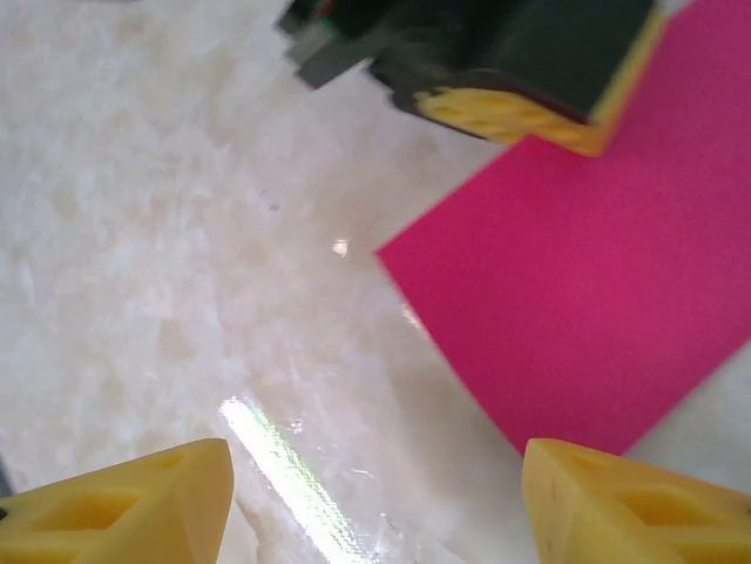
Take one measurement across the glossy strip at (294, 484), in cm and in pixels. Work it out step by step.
Physical size: about 1.5 cm
Edge pixels: (280, 496), (312, 472)
Size in pixels = sqrt((312 - 280)^2 + (496 - 472)^2) = 40 px
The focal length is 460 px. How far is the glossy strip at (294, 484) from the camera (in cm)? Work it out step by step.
Distance from the camera = focal length * physical size / size in pixels = 460 * 1.5 / 40 = 17.2 cm
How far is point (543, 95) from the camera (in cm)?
9.5
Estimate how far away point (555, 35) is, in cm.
9.3
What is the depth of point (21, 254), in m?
0.243
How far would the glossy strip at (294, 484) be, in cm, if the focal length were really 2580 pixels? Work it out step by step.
Distance from the camera = focal length * physical size / size in pixels = 2580 * 1.5 / 40 = 96.8 cm
